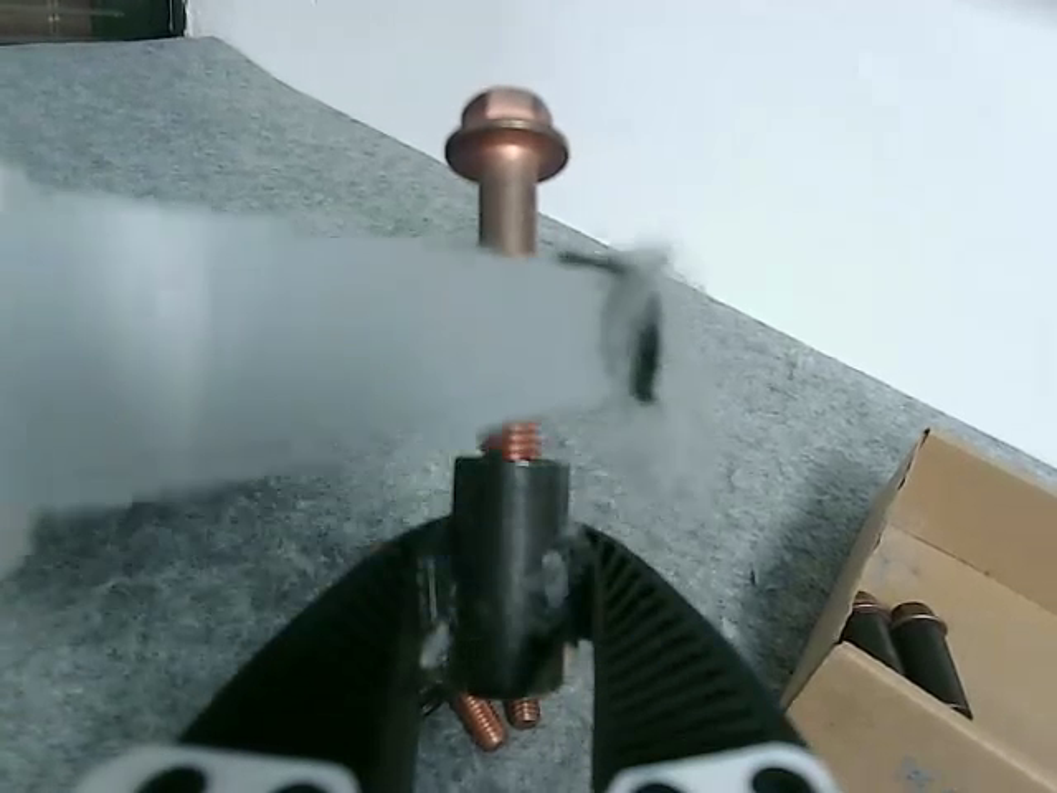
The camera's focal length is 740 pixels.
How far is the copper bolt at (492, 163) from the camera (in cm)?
12.0
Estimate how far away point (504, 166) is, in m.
0.114
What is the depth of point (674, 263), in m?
0.490
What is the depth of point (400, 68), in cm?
55.3
